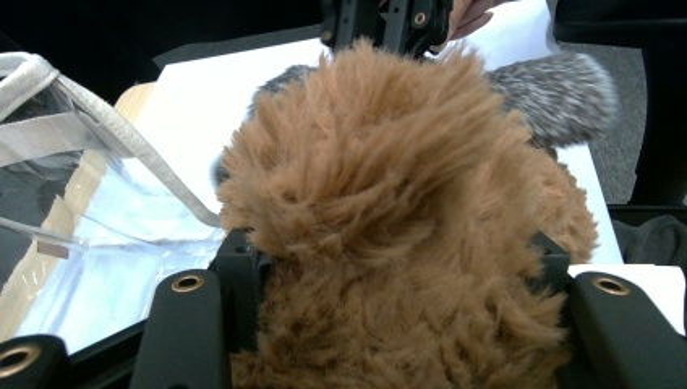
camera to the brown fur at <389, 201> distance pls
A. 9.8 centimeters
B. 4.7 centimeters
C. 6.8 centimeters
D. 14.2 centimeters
C

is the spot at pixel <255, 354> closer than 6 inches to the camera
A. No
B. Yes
B

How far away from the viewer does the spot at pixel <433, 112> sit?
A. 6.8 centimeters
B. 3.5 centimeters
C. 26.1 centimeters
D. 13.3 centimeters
A

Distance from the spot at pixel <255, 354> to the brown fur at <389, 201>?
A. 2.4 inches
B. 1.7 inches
B

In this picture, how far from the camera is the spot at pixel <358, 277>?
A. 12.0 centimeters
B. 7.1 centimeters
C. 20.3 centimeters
B

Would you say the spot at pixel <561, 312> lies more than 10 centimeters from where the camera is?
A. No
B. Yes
A

